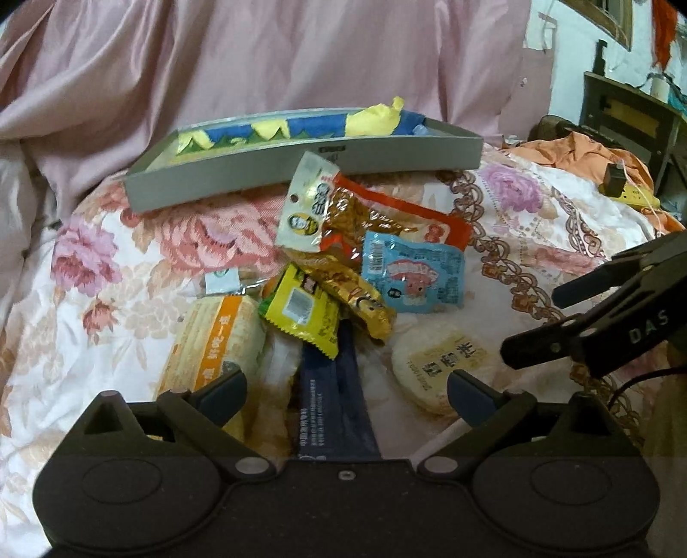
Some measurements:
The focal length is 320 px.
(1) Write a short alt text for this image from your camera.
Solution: Assorted wrapped snacks and a gray tray on a floral cloth, seen past a black gripper.
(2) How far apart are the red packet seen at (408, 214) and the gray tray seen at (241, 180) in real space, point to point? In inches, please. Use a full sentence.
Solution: Taking depth into account, the red packet seen at (408, 214) and the gray tray seen at (241, 180) are 5.6 in apart.
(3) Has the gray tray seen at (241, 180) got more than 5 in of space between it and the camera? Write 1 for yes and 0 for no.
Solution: 1
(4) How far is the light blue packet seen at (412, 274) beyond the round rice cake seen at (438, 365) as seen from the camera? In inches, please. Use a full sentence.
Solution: The depth of the light blue packet seen at (412, 274) minus the depth of the round rice cake seen at (438, 365) comes out to 2.2 in.
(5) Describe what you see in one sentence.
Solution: Several packaged snacks lie on a flowered cloth in front of a shallow gray tray, with pinkish fabric hanging behind and black gripper parts in the foreground.
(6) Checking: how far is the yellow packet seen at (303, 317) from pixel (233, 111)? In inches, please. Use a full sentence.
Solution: Between the yellow packet seen at (303, 317) and pixel (233, 111), the distance is 18.5 in.
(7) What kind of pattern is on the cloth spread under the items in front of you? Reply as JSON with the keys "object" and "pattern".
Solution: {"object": "cloth", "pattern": "floral"}
